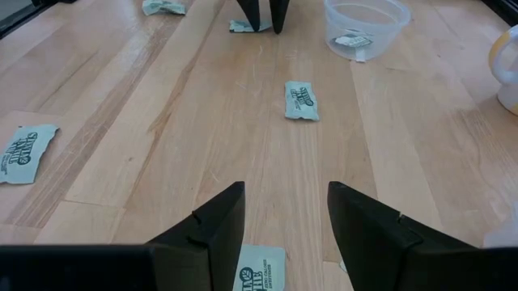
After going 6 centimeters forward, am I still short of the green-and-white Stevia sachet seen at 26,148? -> Yes.
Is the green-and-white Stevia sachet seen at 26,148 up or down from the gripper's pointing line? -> Down.
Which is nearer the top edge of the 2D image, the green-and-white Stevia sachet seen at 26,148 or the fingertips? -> The green-and-white Stevia sachet seen at 26,148.
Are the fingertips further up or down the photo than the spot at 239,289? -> Up.
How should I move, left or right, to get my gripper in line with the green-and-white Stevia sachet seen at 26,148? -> left
